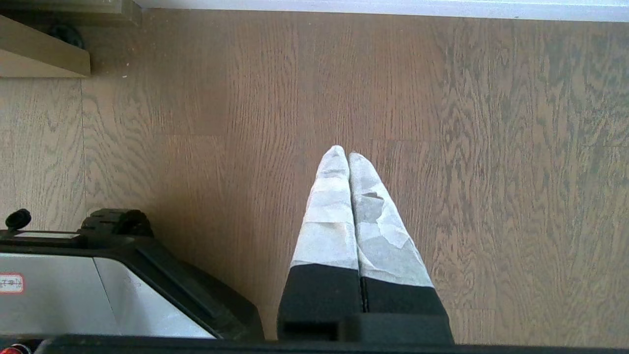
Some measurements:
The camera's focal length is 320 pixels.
Q1. Pixel <418, 199> — depth?
a. 275 mm
b. 555 mm
A1. b.

Q2. From this vantage point, how far off is pixel <306, 87>?
a. 249 mm
b. 539 mm
A2. b.

Q3. Report the depth value at pixel <374, 27>.
a. 259 mm
b. 528 mm
c. 127 mm
A3. b.

